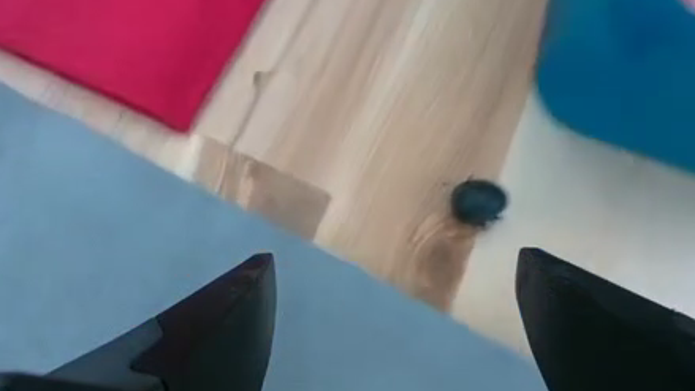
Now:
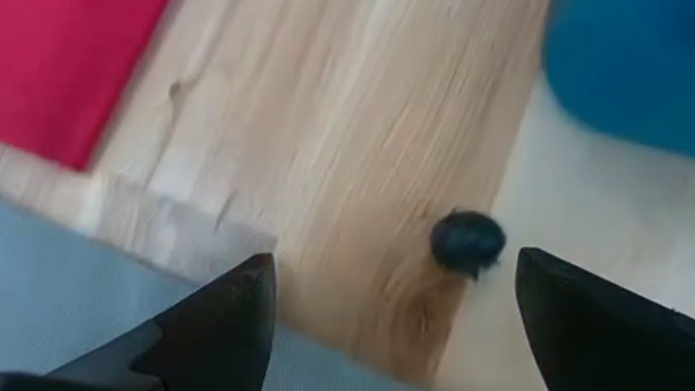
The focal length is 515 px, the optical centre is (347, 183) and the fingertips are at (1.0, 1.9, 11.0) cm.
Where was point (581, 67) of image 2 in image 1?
[565, 79]
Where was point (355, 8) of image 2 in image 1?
[395, 30]
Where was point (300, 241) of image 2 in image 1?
[349, 198]
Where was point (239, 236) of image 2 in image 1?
[302, 190]
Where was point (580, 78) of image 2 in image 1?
[564, 88]
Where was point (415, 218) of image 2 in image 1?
[438, 185]
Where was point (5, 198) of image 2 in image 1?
[125, 147]
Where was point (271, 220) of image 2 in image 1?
[327, 181]
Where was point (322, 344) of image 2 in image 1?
[367, 275]
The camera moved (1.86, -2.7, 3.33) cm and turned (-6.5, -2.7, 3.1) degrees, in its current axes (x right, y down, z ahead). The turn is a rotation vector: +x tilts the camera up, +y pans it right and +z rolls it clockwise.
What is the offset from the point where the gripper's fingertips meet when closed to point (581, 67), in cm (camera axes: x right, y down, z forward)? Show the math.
In image 1: (565, 79)
Lens distortion: small
Corrected for the turn = (565, 79) rotated by (6.5, 2.7, -3.1) degrees = (594, 0)
Shift in y = 0 - 67 = -67 px
Pixels from centre = 0 - 183 = -183 px
Depth = (focal length * move down - pixels from centre * move ahead) / shift = (515 * (-2.7) - (-183) * 3.33) / (-67) = (-1390.5 - (-609.39)) / (-67) = -781.11 / (-67) = 11.7 cm
Right of the camera = (x - centre x) * depth / focal length = (581 - 347) * 11.7 / 515 = 5.3 cm
Down from the camera = (y - centre y) * depth / focal length = (67 - 183) * 11.7 / 515 = -2.6 cm
Offset = (right, down, depth) - fingertips = (5.3, -2.6, 11.7) - (1.0, 1.9, 11.0) = (4.3, -4.5, 0.7) cm
Between the fingers? no
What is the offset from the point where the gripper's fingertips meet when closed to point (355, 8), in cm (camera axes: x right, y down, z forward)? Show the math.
In image 1: (395, 30)
Lens distortion: small
Corrected for the turn = (395, 30) rotated by (6.5, 2.7, -3.1) degrees = (412, -40)
Shift in x = 412 - 355 = 57 px
Pixels from centre = 412 - 347 = 65 px
Depth = (focal length * move right - pixels from centre * move ahead) / shift = (515 * 1.86 - 65 * 3.33) / 57 = (957.9 - 216.45) / 57 = 741.45 / 57 = 13.0 cm
Right of the camera = (x - centre x) * depth / focal length = (355 - 347) * 13.0 / 515 = 0.2 cm
Down from the camera = (y - centre y) * depth / focal length = (8 - 183) * 13.0 / 515 = -4.4 cm
Offset = (right, down, depth) - fingertips = (0.2, -4.4, 13.0) - (1.0, 1.9, 11.0) = (-0.8, -6.3, 2.0) cm
Between the fingers? no
